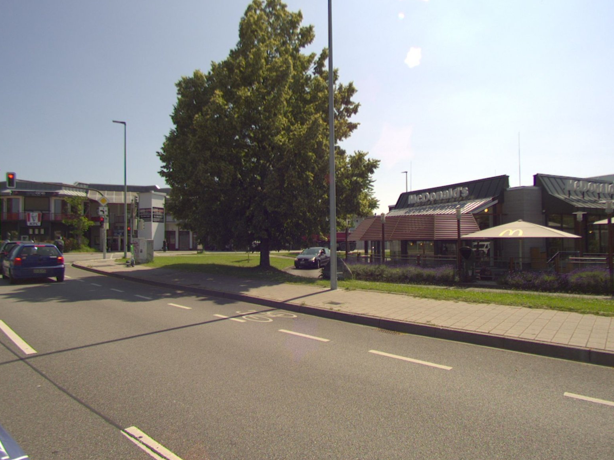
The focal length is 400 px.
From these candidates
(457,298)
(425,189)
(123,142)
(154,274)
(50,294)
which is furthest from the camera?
(425,189)

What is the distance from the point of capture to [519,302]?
8005 millimetres

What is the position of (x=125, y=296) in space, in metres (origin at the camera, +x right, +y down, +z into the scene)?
(-4.86, 1.74, 10.57)

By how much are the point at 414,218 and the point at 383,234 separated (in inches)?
148

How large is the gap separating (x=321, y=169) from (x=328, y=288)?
5293 millimetres

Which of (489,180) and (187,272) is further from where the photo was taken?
(489,180)

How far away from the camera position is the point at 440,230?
21541mm

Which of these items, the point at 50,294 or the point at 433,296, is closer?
the point at 433,296

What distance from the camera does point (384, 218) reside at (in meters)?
24.2

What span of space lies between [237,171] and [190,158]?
2.04 meters

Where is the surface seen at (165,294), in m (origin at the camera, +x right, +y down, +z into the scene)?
(-4.01, 1.76, 11.14)

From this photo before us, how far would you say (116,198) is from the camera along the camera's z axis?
54.2 metres

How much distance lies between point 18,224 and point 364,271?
155 ft

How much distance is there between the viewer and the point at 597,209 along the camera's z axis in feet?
72.6

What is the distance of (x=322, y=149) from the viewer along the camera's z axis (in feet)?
47.0

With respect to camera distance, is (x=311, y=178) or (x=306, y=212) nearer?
(x=311, y=178)

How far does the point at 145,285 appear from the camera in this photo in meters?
13.6

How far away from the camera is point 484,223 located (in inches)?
1143

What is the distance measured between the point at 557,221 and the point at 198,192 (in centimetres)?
2350

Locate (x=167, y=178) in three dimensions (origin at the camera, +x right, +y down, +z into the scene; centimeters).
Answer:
(-524, -188, 1475)

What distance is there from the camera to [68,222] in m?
47.6

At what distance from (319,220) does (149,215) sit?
41324 mm

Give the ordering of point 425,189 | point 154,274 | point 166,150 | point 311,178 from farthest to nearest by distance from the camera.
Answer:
point 425,189, point 154,274, point 166,150, point 311,178
